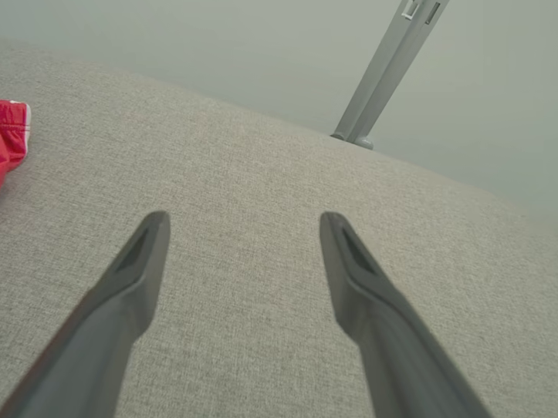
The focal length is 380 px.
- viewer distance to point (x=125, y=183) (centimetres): 24.4
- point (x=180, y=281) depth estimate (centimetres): 20.6
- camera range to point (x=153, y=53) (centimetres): 62.3
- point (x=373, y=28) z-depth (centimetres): 61.4
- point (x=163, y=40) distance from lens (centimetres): 60.6
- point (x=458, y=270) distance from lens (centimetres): 30.7
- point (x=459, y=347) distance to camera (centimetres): 24.9
